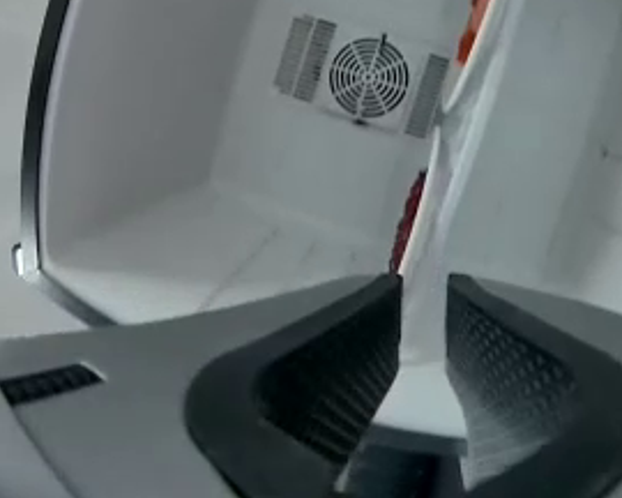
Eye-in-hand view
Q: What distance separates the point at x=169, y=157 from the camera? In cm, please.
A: Approximately 33.0 cm
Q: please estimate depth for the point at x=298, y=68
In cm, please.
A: Approximately 33.9 cm
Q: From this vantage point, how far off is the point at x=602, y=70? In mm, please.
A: Approximately 241 mm
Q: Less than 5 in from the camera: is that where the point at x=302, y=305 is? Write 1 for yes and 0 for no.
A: 1
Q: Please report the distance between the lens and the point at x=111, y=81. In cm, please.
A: Approximately 22.3 cm
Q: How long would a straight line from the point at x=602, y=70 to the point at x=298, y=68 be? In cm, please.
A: Approximately 33.4 cm
